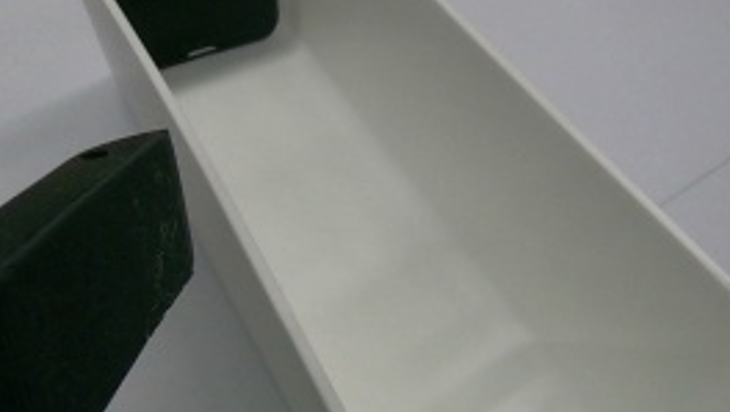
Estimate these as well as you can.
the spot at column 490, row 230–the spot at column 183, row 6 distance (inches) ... 6.8
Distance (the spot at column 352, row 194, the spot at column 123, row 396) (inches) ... 4.4
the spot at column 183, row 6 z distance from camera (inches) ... 11.0
